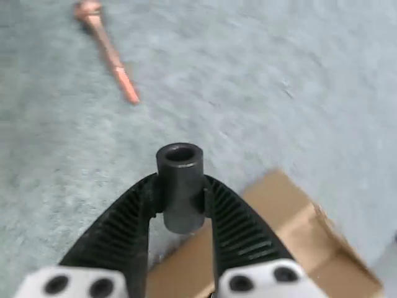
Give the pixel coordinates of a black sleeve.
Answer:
[180,162]

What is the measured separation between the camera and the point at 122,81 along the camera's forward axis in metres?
0.221

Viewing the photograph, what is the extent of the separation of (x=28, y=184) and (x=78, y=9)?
140 mm

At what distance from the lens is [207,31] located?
0.742 feet

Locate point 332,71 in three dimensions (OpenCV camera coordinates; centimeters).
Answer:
(13.5, -7.3, 27.8)

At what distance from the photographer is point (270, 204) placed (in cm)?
26.4

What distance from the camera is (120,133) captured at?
0.236m

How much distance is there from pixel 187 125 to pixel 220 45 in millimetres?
72

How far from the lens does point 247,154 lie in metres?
0.284

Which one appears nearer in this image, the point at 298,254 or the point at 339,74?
the point at 339,74

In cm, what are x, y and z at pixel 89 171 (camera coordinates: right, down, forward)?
(-8.9, 2.2, 23.9)

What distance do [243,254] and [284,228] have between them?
0.167m

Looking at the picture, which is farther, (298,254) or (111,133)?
(298,254)

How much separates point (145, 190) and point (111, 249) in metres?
0.033

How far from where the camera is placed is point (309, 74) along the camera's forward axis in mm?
271

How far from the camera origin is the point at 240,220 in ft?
0.338

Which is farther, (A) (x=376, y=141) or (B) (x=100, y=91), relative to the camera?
(A) (x=376, y=141)

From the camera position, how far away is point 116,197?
25.7cm
